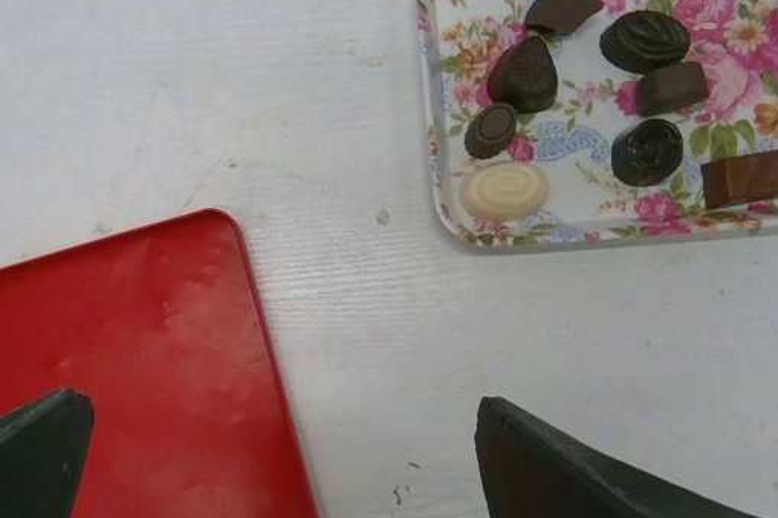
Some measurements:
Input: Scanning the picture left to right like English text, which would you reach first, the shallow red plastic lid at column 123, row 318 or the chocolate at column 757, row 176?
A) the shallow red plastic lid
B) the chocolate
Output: A
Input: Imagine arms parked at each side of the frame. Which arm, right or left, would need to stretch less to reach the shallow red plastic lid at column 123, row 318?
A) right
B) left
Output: B
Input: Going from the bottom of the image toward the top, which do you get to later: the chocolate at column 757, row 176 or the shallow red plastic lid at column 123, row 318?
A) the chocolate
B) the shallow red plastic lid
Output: A
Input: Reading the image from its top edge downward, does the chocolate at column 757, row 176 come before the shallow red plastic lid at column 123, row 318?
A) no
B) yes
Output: B
